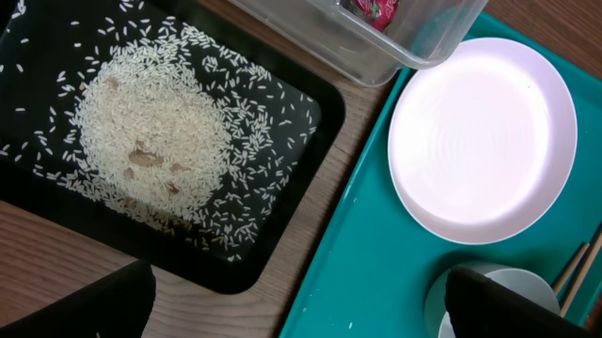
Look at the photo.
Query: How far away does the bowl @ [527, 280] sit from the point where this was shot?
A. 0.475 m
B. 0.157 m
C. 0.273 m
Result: C
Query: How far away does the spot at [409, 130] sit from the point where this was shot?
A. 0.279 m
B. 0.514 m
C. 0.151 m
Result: A
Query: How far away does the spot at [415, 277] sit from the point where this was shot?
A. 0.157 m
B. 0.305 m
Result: B
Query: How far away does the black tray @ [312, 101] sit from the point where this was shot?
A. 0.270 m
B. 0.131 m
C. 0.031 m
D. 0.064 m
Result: A
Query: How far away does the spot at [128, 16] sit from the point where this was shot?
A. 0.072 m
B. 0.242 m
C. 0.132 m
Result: B
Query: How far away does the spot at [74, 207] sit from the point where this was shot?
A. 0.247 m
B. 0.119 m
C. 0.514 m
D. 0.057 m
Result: A
